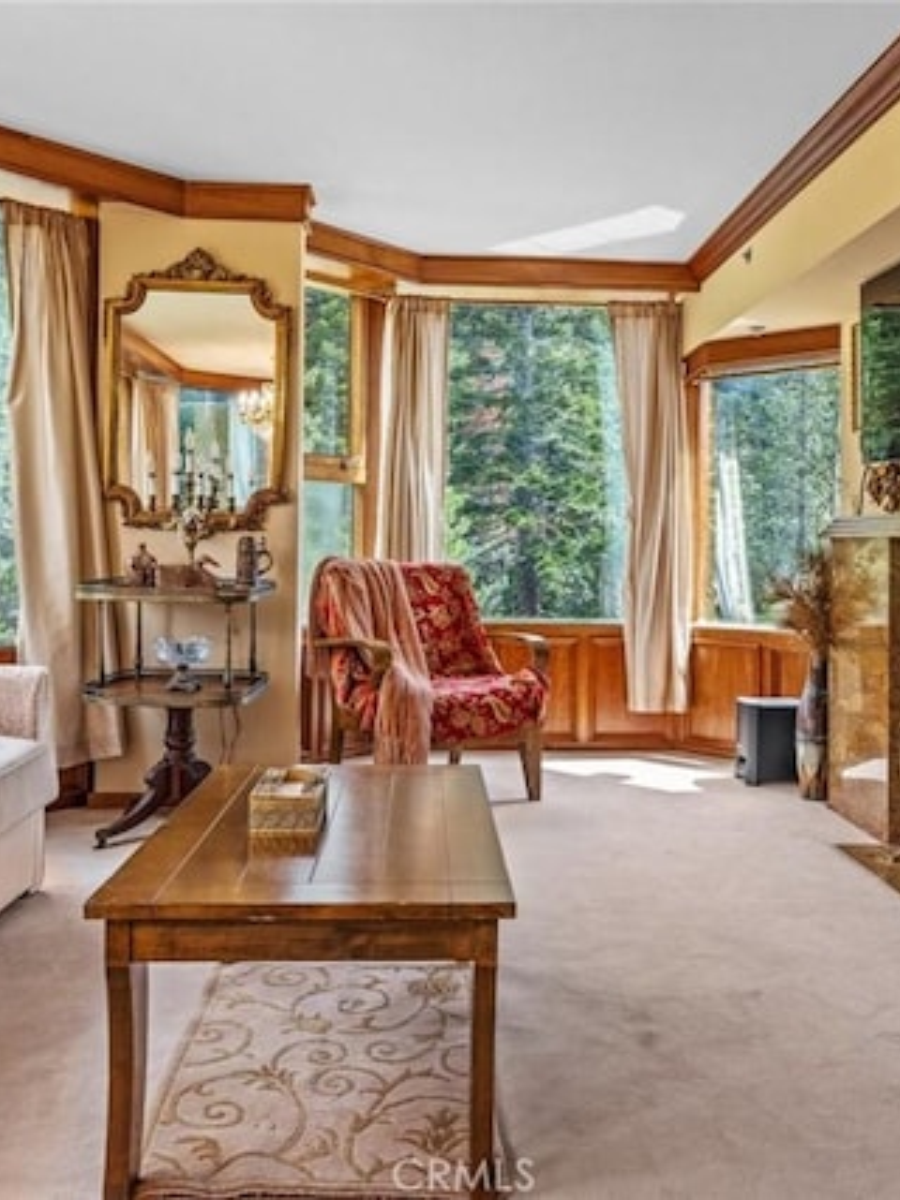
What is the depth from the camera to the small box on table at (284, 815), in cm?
200.0
